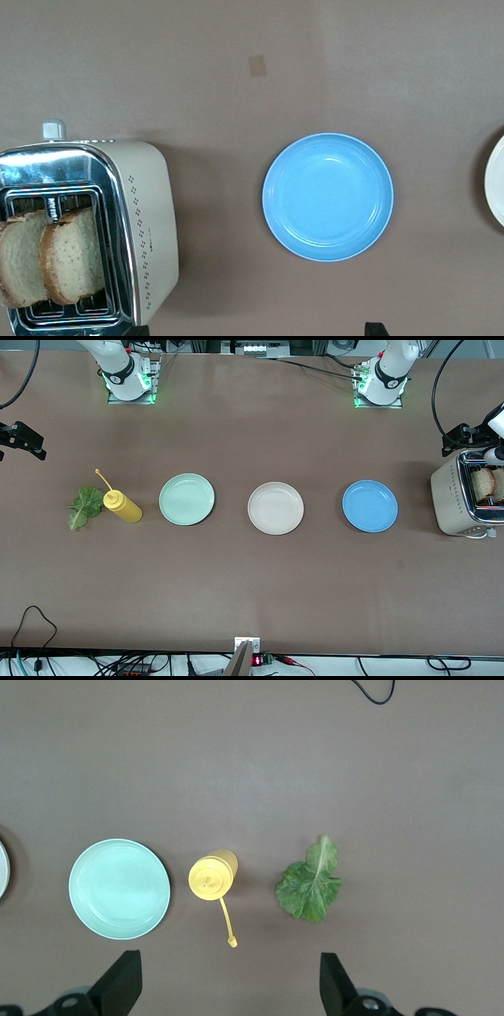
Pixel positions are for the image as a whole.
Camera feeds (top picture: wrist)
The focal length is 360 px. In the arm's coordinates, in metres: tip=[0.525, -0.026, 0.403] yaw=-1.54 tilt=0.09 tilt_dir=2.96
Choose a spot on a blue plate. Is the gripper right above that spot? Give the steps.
Blue plate: pixel (328, 197)
Where the gripper would land: (280, 189)
Error right in the picture ≈ 0.075 m
Error up in the picture ≈ -0.014 m
Picture right, in the arm's axes = (cos(yaw), sin(yaw)) = (cos(-1.54), sin(-1.54)) = (0.031, -1.000)
Picture up, in the arm's axes = (-sin(yaw), cos(yaw)) = (1.000, 0.031)
Move = error right × picture right + error up × picture up = 0.075 × (0.031, -1.000) + (-0.014) × (1.000, 0.031) = (-0.012, -0.075) m
Goal = tip + move = (0.525, -0.026) + (-0.012, -0.075) = (0.513, -0.101) m
Distance to move = √((-0.012)² + (-0.075)²) = 0.076 m
Lined up (within 0.02 m)? 0.076 ≥ 0.02, so no
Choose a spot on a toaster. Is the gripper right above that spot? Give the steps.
Toaster: pixel (140, 228)
Where the gripper would land: (280, 189)
Error right in the picture ≈ -0.165 m
Error up in the picture ≈ -0.024 m
Picture right, in the arm's axes = (cos(yaw), sin(yaw)) = (cos(-1.54), sin(-1.54)) = (0.031, -1.000)
Picture up, in the arm's axes = (-sin(yaw), cos(yaw)) = (1.000, 0.031)
Move = error right × picture right + error up × picture up = -0.165 × (0.031, -1.000) + (-0.024) × (1.000, 0.031) = (-0.029, 0.164) m
Goal = tip + move = (0.525, -0.026) + (-0.029, 0.164) = (0.496, 0.138) m
Distance to move = √((-0.029)² + 0.164²) = 0.167 m
Lined up (within 0.02 m)? 0.167 ≥ 0.02, so no
